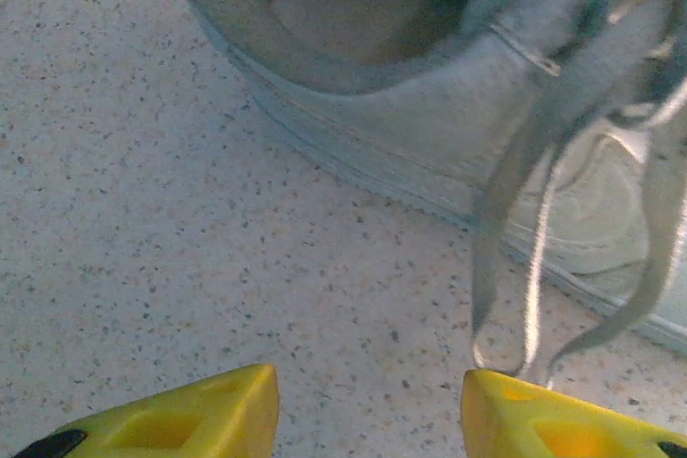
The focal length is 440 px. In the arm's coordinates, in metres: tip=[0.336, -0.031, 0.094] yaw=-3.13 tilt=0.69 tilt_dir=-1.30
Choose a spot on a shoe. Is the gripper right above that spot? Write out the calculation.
Shoe: pixel (454, 130)
Where the gripper would land: (415, 358)
Error right in the picture ≈ 0.020 m
Error up in the picture ≈ 0.057 m
Picture right, in the arm's axes = (cos(yaw), sin(yaw)) = (cos(-3.13), sin(-3.13)) = (-1.000, -0.012)
Picture up, in the arm's axes = (-sin(yaw), cos(yaw)) = (0.012, -1.000)
Move = error right × picture right + error up × picture up = 0.020 × (-1.000, -0.012) + 0.057 × (0.012, -1.000) = (-0.019, -0.057) m
New position = tip + move = (0.336, -0.031) + (-0.019, -0.057) = (0.317, -0.088) m
Length of the move = √((-0.019)² + (-0.057)²) = 0.060 m
Lined up (within 0.02 m)? 0.060 ≥ 0.02, so no
